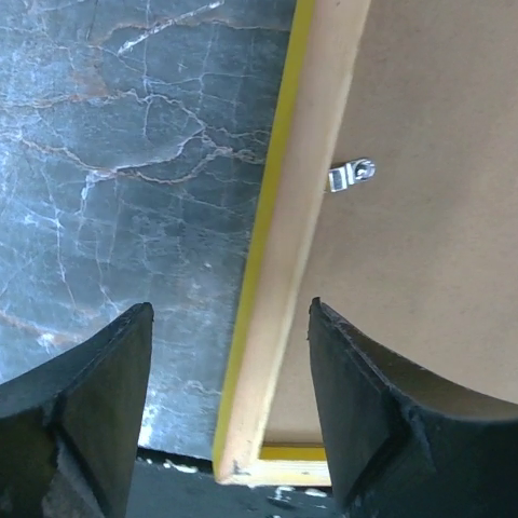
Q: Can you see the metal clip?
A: Yes.
